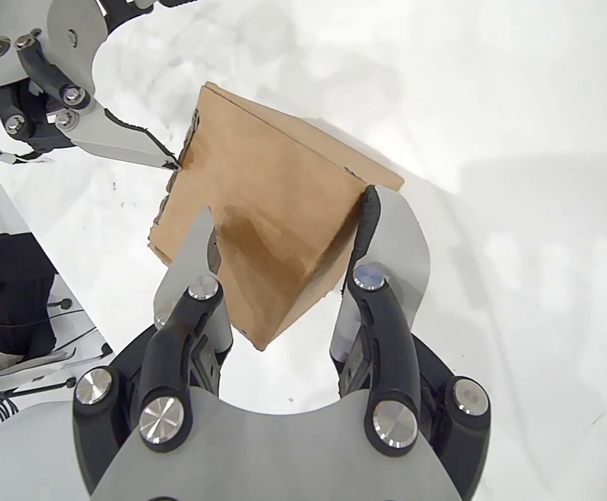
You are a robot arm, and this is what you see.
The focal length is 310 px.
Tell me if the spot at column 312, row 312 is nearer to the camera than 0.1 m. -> no
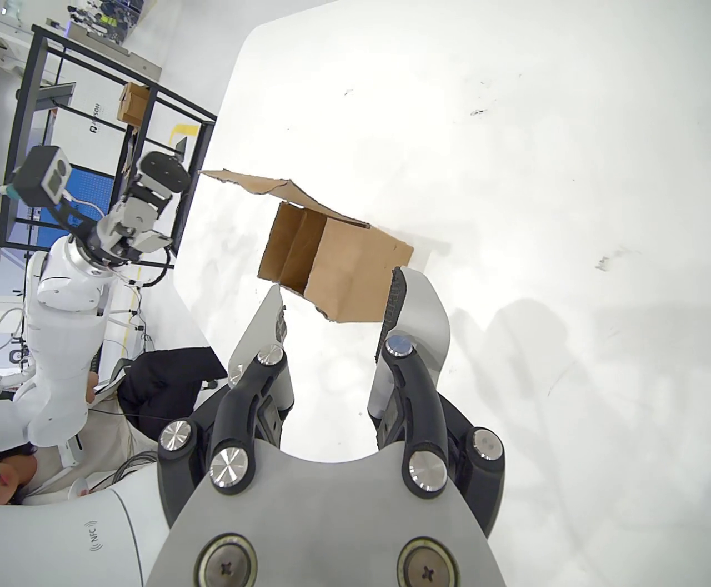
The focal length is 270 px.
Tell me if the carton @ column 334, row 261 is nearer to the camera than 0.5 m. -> yes
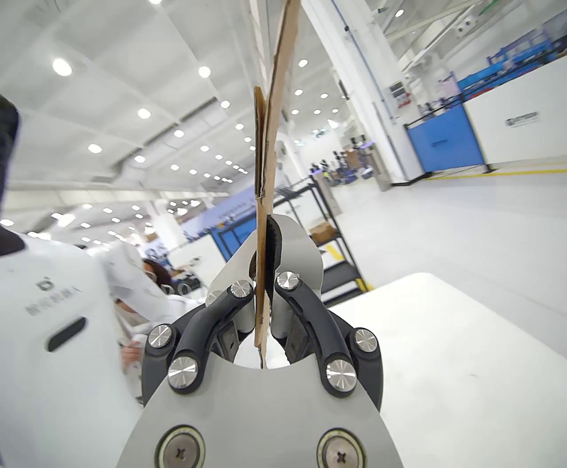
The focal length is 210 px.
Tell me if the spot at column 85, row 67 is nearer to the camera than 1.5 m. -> no
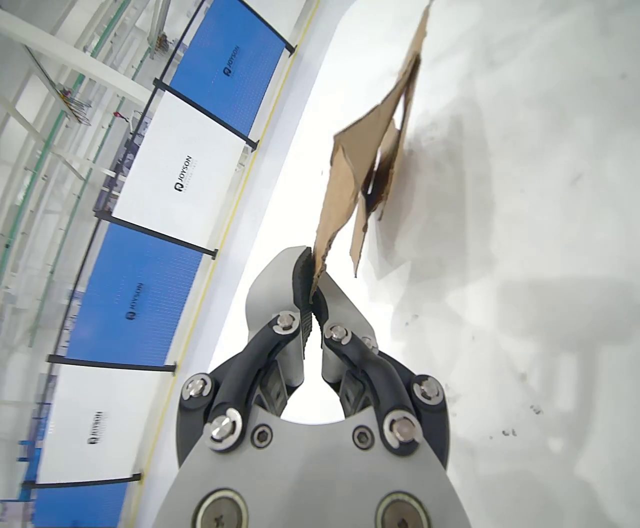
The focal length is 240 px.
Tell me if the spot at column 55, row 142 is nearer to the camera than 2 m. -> no
